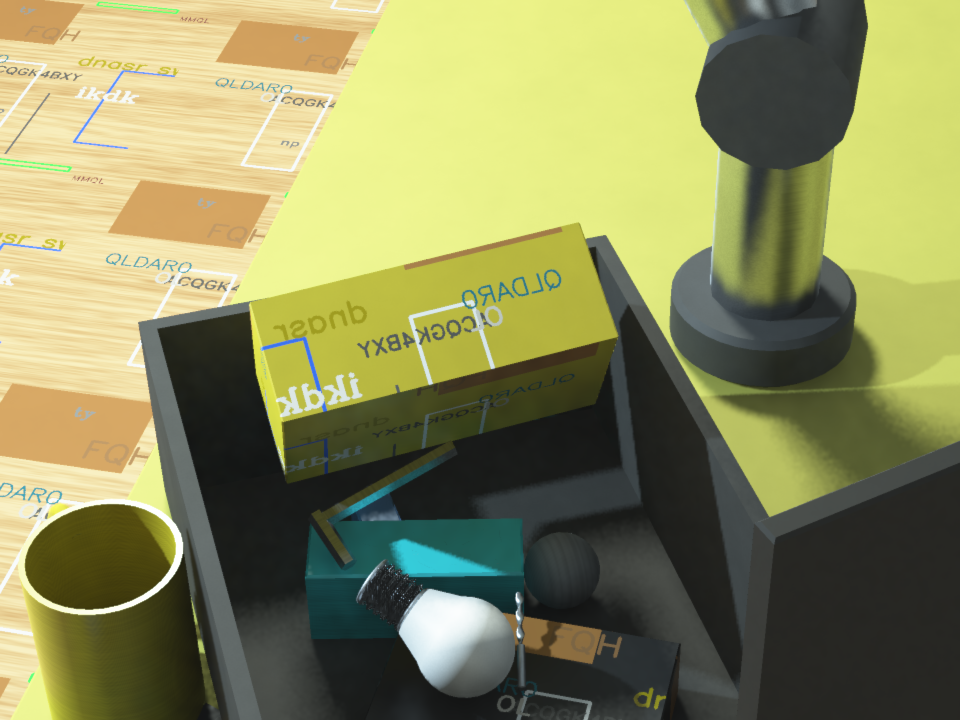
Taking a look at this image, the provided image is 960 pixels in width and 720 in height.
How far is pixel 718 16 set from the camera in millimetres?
1087

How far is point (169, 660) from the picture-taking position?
977 millimetres

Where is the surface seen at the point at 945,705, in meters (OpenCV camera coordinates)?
(0.122, 0.091, 0.536)

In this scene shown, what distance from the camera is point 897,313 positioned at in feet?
4.147

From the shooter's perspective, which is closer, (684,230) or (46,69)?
(684,230)

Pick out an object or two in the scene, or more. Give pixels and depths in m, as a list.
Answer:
- box (432, 351): 0.977 m

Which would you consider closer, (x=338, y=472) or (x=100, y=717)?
(x=100, y=717)

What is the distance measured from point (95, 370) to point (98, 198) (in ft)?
1.097

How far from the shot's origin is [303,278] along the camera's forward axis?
1304 mm

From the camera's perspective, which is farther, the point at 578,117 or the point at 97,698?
the point at 578,117

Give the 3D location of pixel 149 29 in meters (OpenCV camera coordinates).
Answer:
(-0.454, -0.454, 2.808)

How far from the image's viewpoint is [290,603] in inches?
42.39

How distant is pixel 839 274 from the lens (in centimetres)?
123.8

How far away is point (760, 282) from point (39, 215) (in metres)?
1.462

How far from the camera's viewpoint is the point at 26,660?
1906 millimetres

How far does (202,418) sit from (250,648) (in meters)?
0.137

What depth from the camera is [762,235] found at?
1167mm

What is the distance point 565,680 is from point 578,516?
157 mm
